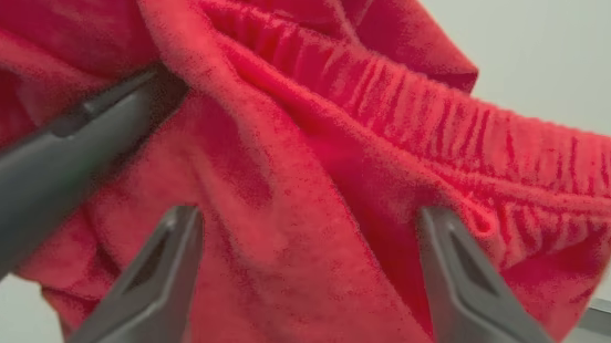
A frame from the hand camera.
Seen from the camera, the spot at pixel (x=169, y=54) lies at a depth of 10.5 centimeters.
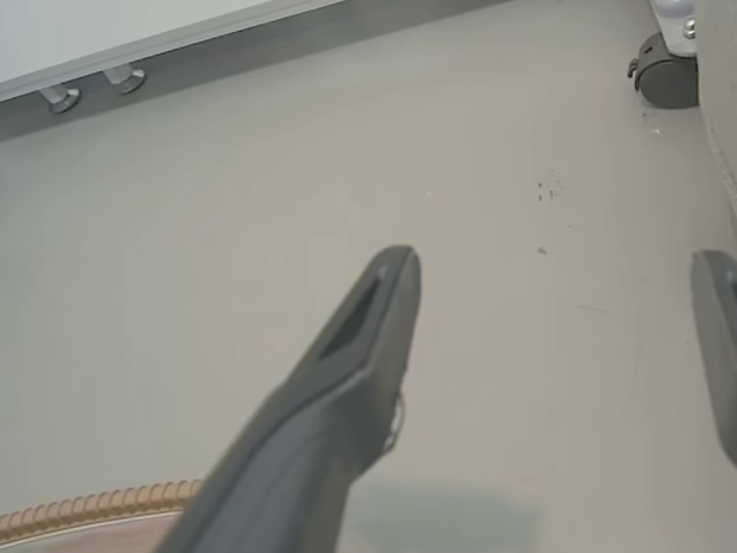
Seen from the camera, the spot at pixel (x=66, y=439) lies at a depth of 58.9 centimeters.
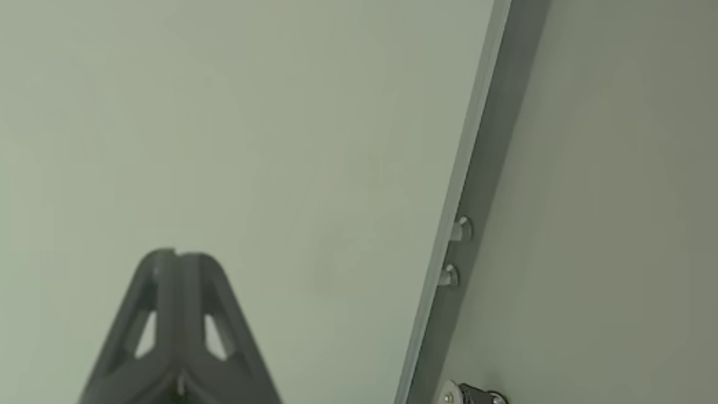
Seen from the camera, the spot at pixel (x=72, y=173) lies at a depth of 76.1 centimeters.
